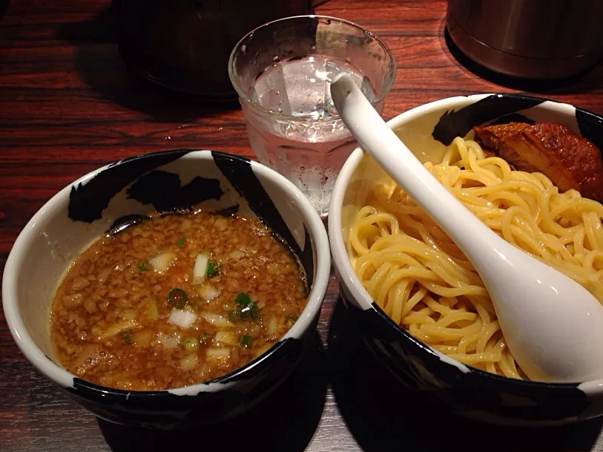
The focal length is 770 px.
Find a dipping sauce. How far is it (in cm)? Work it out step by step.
Position in the image: (174, 301)
Endpoints: (52, 335), (301, 268)
Apparent span = √((301 − 52)² + (335 − 268)²) = 258 px
True span ≈ 11.4 cm
Depth = focal length × true span / apparent span = 770 × 11.4 / 258 = 34.0 cm
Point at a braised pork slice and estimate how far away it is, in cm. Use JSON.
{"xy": [555, 158], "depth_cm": 35.9}
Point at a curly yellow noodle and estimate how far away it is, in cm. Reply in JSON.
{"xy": [535, 229], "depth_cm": 34.8}
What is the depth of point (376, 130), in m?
0.329
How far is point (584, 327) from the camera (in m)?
0.303
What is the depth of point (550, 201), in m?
0.362
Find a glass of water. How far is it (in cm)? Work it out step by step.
Position in the image: (304, 95)
Endpoints: (294, 182), (316, 16)
Apparent span = √((316 − 294)² + (182 − 16)²) = 167 px
True span ≈ 9.3 cm
Depth = focal length × true span / apparent span = 770 × 9.3 / 167 = 42.9 cm
